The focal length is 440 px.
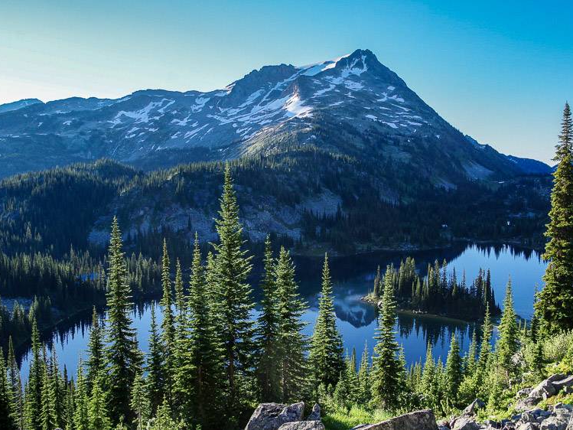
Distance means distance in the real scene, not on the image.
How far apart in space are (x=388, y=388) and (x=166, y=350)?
21.4 metres

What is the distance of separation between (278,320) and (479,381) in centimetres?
2601

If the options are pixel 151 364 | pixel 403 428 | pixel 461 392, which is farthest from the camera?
pixel 461 392

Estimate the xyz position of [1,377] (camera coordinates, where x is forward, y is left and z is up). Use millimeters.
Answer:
(54018, 34289, -19642)

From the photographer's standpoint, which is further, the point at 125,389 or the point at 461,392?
the point at 461,392

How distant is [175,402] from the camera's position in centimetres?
3501

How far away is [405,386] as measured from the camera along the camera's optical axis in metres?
46.7

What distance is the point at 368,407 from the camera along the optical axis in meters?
39.4

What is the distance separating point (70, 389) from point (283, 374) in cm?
4807

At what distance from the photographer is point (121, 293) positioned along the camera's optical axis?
4019 cm

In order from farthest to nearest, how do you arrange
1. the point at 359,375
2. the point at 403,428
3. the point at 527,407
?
the point at 359,375 > the point at 527,407 > the point at 403,428

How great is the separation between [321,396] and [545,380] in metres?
20.3

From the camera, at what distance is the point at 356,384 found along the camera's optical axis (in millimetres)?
55098

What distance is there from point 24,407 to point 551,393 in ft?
215

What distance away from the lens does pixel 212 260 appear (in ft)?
108

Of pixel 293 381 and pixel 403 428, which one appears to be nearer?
pixel 403 428

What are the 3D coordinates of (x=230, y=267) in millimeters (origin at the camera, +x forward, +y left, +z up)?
(32930, 4173, -3948)

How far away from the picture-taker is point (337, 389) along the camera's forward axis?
134ft

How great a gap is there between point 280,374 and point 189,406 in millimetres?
7136

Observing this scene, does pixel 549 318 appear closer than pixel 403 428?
No

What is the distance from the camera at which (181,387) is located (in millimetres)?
30730

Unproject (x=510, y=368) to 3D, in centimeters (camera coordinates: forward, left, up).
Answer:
(4077, -2133, -1462)

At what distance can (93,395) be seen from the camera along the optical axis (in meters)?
34.1
